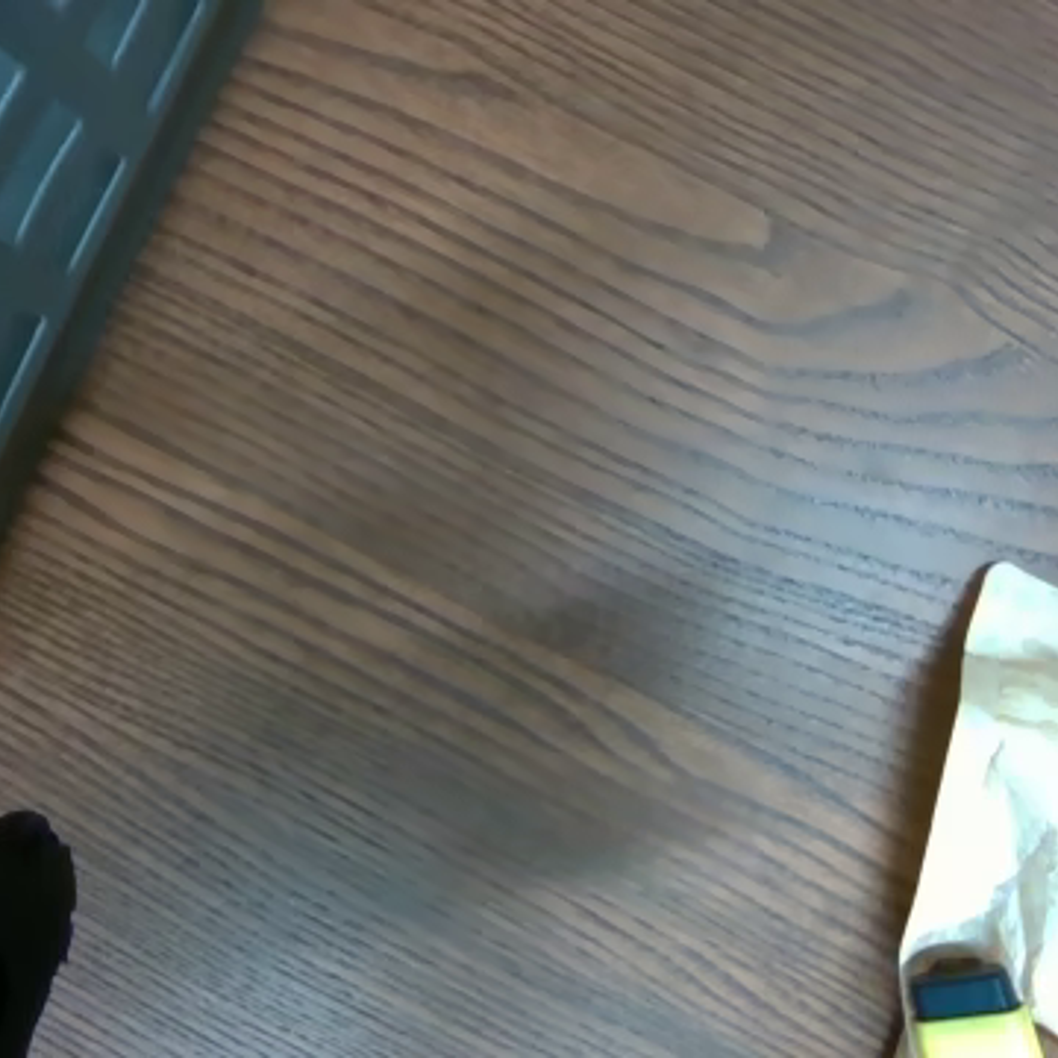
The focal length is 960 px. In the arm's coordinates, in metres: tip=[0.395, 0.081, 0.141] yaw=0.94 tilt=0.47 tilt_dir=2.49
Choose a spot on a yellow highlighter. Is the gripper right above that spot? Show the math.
Yellow highlighter: pixel (971, 1012)
Spot straight below the gripper: (571, 674)
Offset right in the picture ≈ 0.089 m
Offset up in the picture ≈ -0.070 m
Picture right, in the arm's axes = (cos(yaw), sin(yaw)) = (cos(0.94), sin(0.94)) = (0.590, 0.808)
Picture up, in the arm's axes = (-sin(yaw), cos(yaw)) = (-0.808, 0.590)
Move = offset right × picture right + offset up × picture up = 0.089 × (0.590, 0.808) + (-0.070) × (-0.808, 0.590) = (0.109, 0.031) m
Goal = tip + move = (0.395, 0.081) + (0.109, 0.031) = (0.504, 0.112) m
Length of the move = √(0.109² + 0.031²) = 0.113 m
Lined up (within 0.02 m)? 0.113 ≥ 0.02, so no
